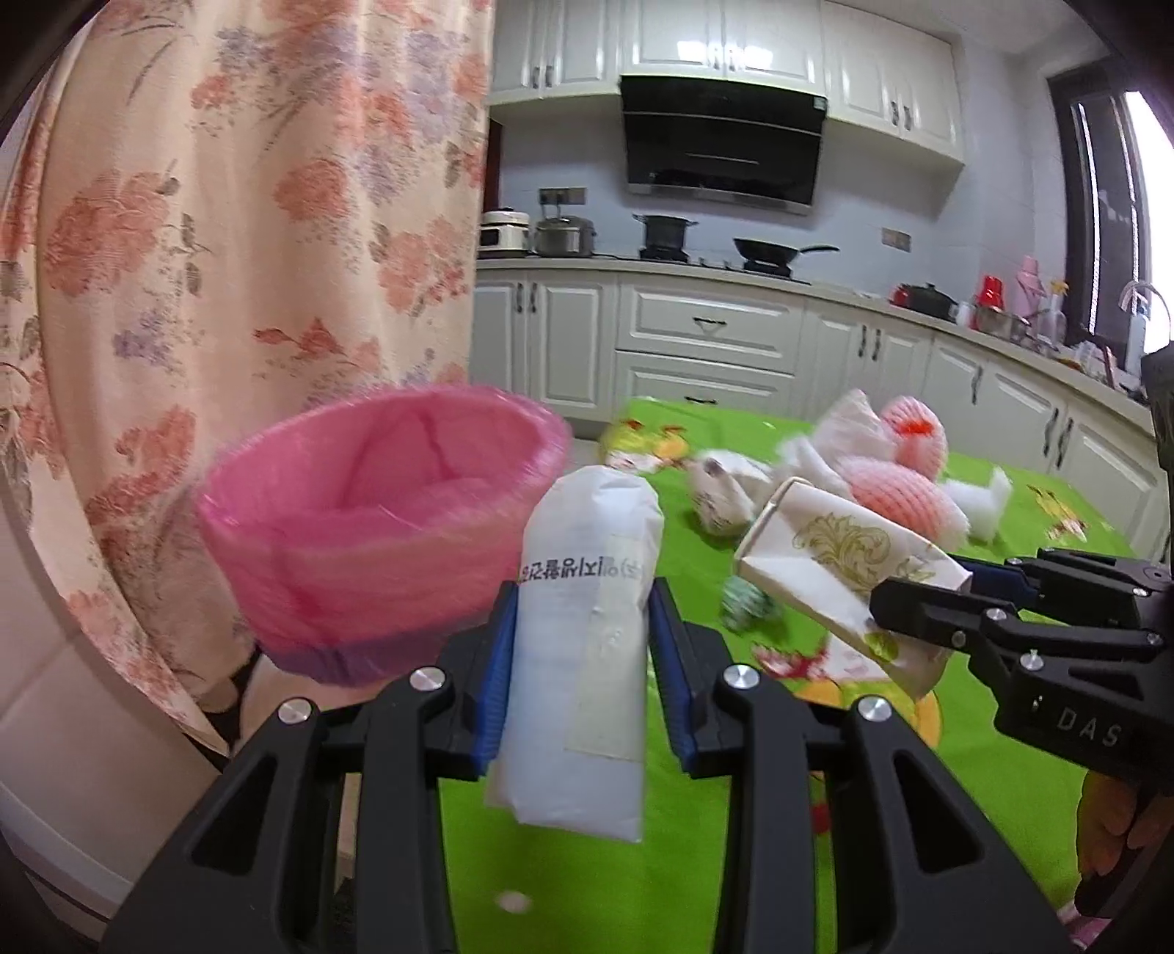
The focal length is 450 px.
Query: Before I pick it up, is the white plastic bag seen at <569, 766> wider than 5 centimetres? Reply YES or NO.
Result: NO
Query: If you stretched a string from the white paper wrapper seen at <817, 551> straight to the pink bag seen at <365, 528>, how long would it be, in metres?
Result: about 0.178 metres
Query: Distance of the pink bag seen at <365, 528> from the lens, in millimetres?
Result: about 169 millimetres
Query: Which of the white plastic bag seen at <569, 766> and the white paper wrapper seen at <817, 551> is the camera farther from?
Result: the white paper wrapper
